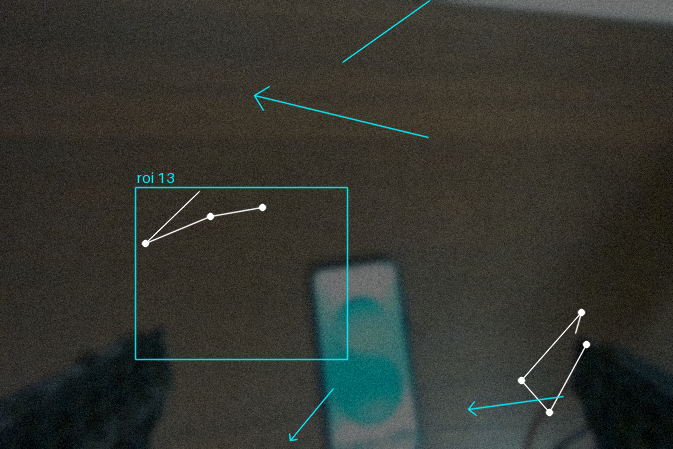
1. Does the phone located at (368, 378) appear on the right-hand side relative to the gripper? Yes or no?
no
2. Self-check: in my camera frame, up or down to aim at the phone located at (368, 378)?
down
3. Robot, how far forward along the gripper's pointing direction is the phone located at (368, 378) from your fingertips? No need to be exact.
8 inches
